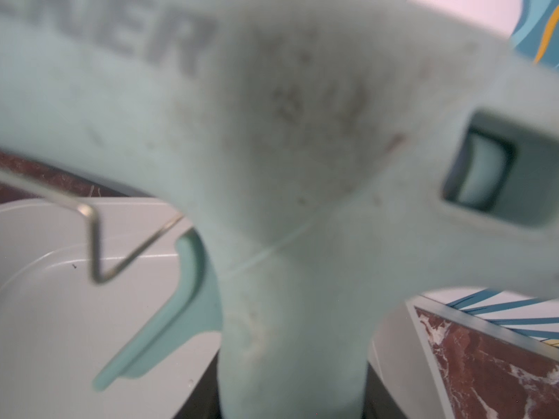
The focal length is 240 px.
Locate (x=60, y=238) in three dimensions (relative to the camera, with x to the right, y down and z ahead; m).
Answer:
(-0.252, 0.031, 0.281)

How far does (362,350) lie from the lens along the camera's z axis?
0.061 meters

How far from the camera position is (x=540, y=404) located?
302mm

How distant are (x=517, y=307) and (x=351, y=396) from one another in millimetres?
439

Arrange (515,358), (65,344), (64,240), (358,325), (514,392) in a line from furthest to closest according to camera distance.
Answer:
(515,358)
(514,392)
(64,240)
(65,344)
(358,325)

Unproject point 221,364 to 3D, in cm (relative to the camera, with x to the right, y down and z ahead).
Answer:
(-1.5, 3.9, 6.4)

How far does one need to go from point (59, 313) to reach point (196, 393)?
0.307 m

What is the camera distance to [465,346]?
0.329 meters

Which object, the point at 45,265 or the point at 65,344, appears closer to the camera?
the point at 65,344

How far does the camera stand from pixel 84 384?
0.243 m

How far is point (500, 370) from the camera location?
0.318m

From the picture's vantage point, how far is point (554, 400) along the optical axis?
307 millimetres

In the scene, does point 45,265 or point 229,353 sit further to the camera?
point 45,265

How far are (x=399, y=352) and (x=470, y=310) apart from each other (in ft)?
0.677

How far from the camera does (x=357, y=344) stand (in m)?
0.060

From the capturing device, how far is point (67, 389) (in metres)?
0.240

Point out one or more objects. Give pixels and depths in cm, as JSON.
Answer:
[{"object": "light grey storage box", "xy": [31, 290], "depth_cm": 27.6}]

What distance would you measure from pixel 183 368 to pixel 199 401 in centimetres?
24.2
